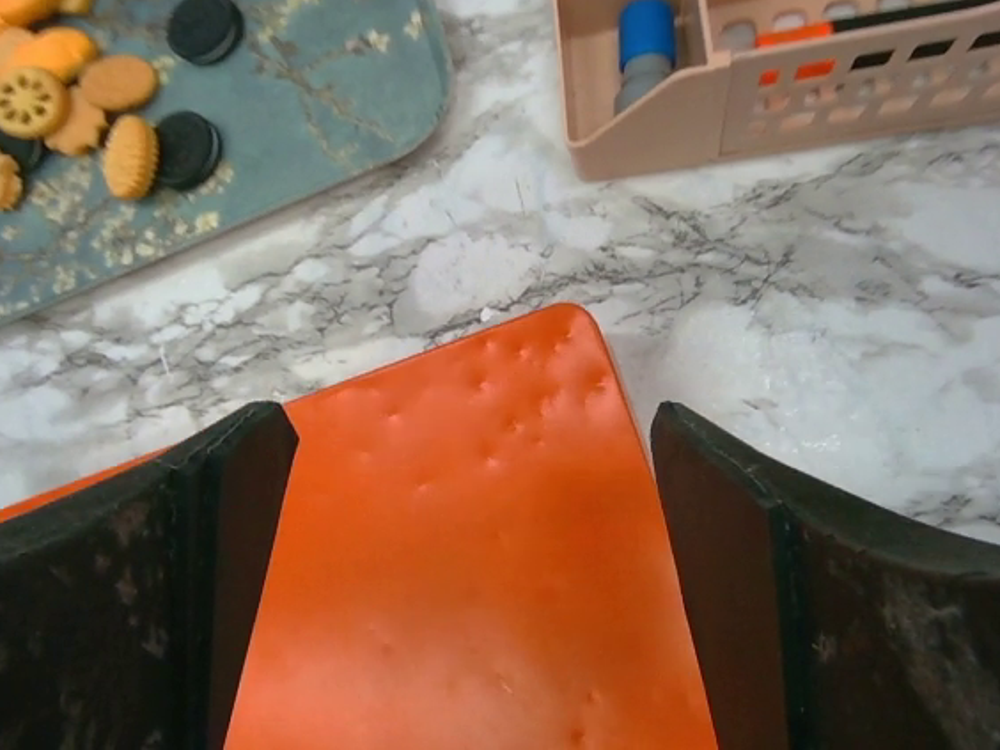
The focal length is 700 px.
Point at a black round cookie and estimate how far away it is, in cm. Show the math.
Position in the image: (204, 31)
Edge pixels: (178, 53), (231, 1)
Size in pixels = √((231 - 178)² + (53 - 1)²) = 74 px
True size ≈ 4.5 cm
Depth = focal length · true size / size in pixels = 700 · 4.5 / 74 = 42.6 cm
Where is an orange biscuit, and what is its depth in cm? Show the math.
Position in the image: (133, 142)
Edge pixels: (131, 116), (131, 197)
Size in pixels = 197 - 116 = 81 px
True size ≈ 4.7 cm
Depth = focal length · true size / size in pixels = 700 · 4.7 / 81 = 40.6 cm
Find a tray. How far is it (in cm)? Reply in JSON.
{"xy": [334, 85], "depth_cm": 39.8}
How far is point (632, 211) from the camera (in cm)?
34.5
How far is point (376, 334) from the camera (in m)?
0.368
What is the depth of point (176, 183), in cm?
40.0
